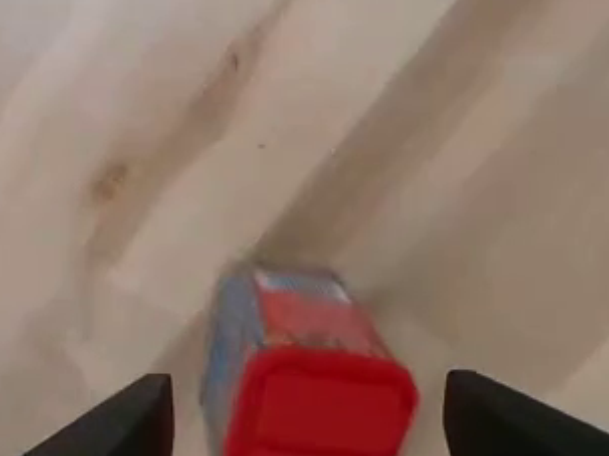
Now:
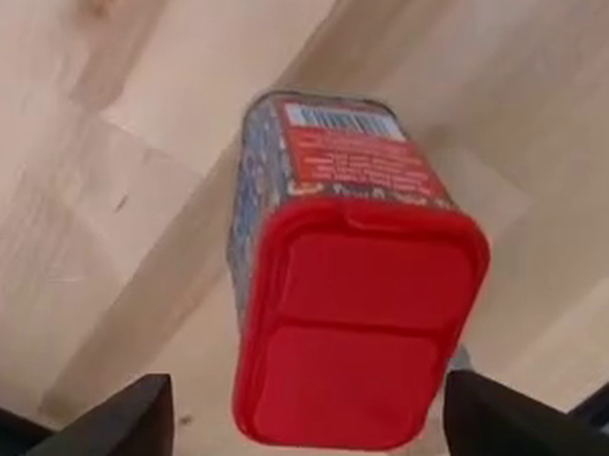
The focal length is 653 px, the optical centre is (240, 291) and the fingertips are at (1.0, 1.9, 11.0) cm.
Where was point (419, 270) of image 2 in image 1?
[363, 405]
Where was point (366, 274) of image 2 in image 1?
[323, 407]
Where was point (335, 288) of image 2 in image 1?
[298, 418]
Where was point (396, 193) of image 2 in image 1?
[345, 344]
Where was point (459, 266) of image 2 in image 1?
[394, 404]
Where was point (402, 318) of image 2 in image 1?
[352, 445]
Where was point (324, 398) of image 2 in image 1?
out of view
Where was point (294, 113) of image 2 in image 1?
[264, 280]
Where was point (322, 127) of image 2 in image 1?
[287, 291]
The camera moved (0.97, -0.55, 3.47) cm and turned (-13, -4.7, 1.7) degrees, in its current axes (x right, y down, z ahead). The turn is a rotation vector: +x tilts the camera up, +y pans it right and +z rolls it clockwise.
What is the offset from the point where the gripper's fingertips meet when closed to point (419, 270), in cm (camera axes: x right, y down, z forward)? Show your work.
Match in image 1: (363, 405)
Lens distortion: small
With the camera's turn undone = (363, 405) rotated by (13, 4.7, -1.7) degrees = (419, 252)
Disparity in y = 252 − 270 = -18 px
Pixels from centre = 252 − 291 = -39 px
Depth = (focal length × move down − pixels from centre × move ahead) / disparity = (653 × (-0.55) − (-39) × 3.47) / (-18) = (-359.15 − (-135.33)) / (-18) = -223.82 / (-18) = 12.4 cm
Right of the camera = (x − centre x) × depth / focal length = (419 − 240) × 12.4 / 653 = 3.4 cm
Down from the camera = (y − centre y) × depth / focal length = (270 − 291) × 12.4 / 653 = -0.4 cm
From the fingertips = (right, down, depth) − fingertips = (3.4, -0.4, 12.4) − (1.0, 1.9, 11.0) = (2.4, -2.3, 1.4) cm
Is that point where the fingertips would close? no
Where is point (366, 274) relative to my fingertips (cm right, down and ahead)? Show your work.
Match in image 1: (323, 407)
Lens distortion: small
With the camera's turn undone = (323, 407) rotated by (13, 4.7, -1.7) degrees = (378, 255)
Disparity in y = 255 − 274 = -19 px
Pixels from centre = 255 − 291 = -36 px
Depth = (focal length × move down − pixels from centre × move ahead) / disparity = (653 × (-0.55) − (-36) × 3.47) / (-19) = (-359.15 − (-124.92)) / (-19) = -234.23 / (-19) = 12.3 cm
Right of the camera = (x − centre x) × depth / focal length = (366 − 240) × 12.3 / 653 = 2.4 cm
Down from the camera = (y − centre y) × depth / focal length = (274 − 291) × 12.3 / 653 = -0.3 cm
From the fingertips = (right, down, depth) − fingertips = (2.4, -0.3, 12.3) − (1.0, 1.9, 11.0) = (1.4, -2.2, 1.3) cm
Is that point where the fingertips would close? no
